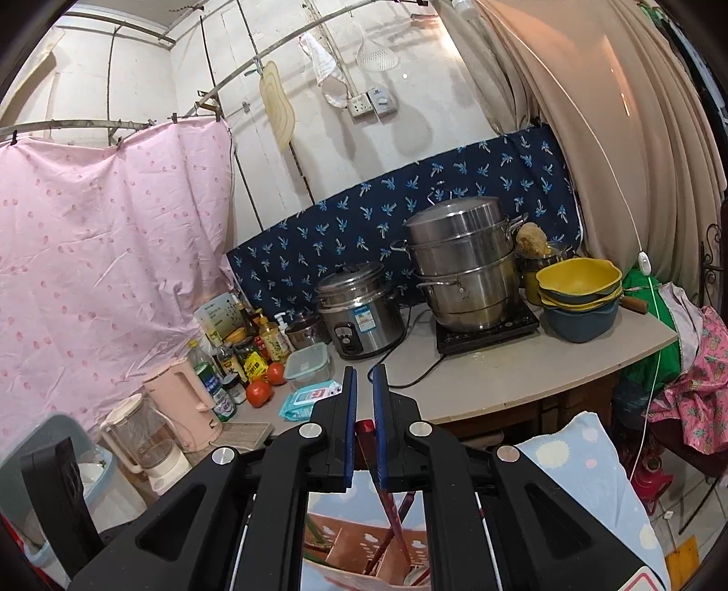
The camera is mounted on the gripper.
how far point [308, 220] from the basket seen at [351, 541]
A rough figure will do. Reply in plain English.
I get 102 cm.
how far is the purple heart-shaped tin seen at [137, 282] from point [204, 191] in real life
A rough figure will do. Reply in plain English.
I can't spot any purple heart-shaped tin.
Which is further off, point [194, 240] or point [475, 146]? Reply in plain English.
That's point [194, 240].
